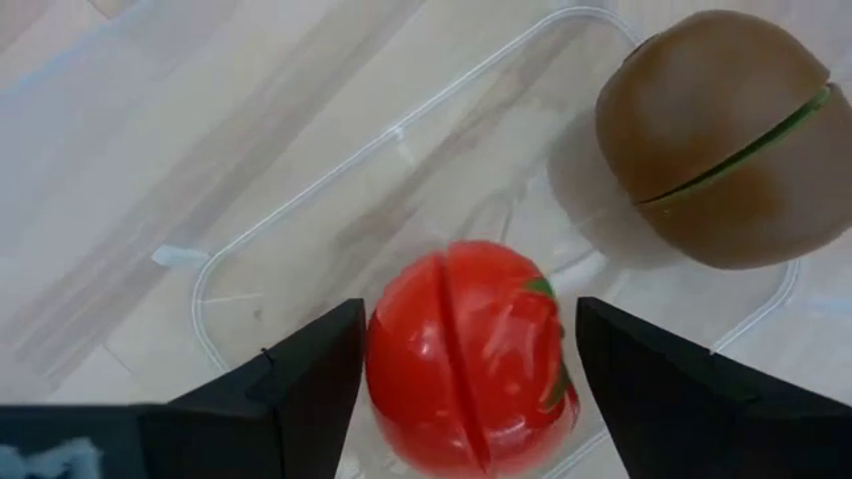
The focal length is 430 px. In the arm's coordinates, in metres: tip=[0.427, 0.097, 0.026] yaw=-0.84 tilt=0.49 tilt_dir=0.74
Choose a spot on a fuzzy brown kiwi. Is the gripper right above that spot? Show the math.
Fuzzy brown kiwi: pixel (714, 133)
Spot straight below the gripper: (470, 313)
Offset right in the picture ≈ 0.054 m
Offset up in the picture ≈ 0.041 m
Picture right, in the arm's axes = (cos(yaw), sin(yaw)) = (cos(-0.84), sin(-0.84)) = (0.667, -0.745)
Picture up, in the arm's axes = (-sin(yaw), cos(yaw)) = (0.745, 0.667)
Move = offset right × picture right + offset up × picture up = 0.054 × (0.667, -0.745) + 0.041 × (0.745, 0.667) = (0.067, -0.013) m
New position = tip + move = (0.427, 0.097) + (0.067, -0.013) = (0.494, 0.084) m
Length of the move = √(0.067² + (-0.013)²) = 0.068 m
Lined up (within 0.02 m)? 0.068 ≥ 0.02, so no
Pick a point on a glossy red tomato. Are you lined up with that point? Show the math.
Glossy red tomato: pixel (474, 359)
Spot straight below the gripper: (470, 313)
Offset right in the picture ≈ -0.002 m
Offset up in the picture ≈ -0.008 m
Picture right, in the arm's axes = (cos(yaw), sin(yaw)) = (cos(-0.84), sin(-0.84)) = (0.667, -0.745)
Picture up, in the arm's axes = (-sin(yaw), cos(yaw)) = (0.745, 0.667)
Move = offset right × picture right + offset up × picture up = -0.002 × (0.667, -0.745) + (-0.008) × (0.745, 0.667) = (-0.007, -0.004) m
New position = tip + move = (0.427, 0.097) + (-0.007, -0.004) = (0.420, 0.093) m
Length of the move = √((-0.007)² + (-0.004)²) = 0.008 m
Lined up (within 0.02 m)? 0.008 < 0.02, so yes
